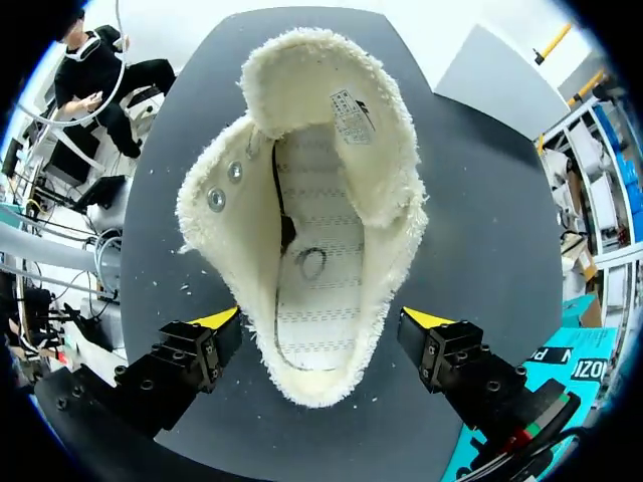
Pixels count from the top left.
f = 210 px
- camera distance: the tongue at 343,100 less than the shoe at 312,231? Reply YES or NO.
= YES.
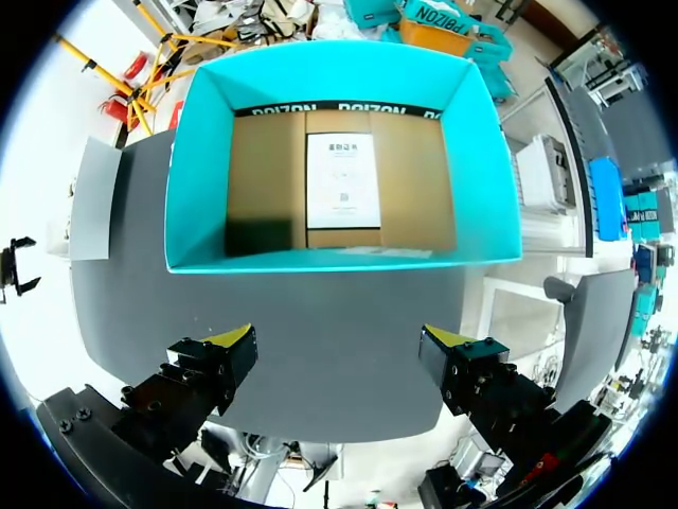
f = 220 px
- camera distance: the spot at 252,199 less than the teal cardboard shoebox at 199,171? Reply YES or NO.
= NO.
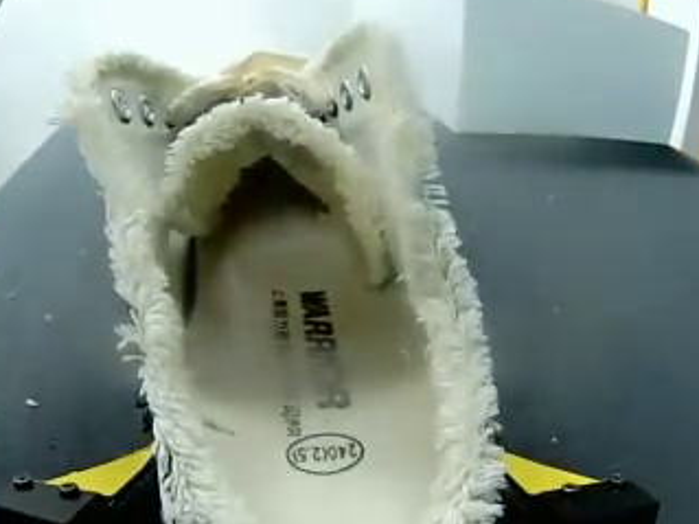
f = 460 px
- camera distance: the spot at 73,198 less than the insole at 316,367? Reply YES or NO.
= NO.
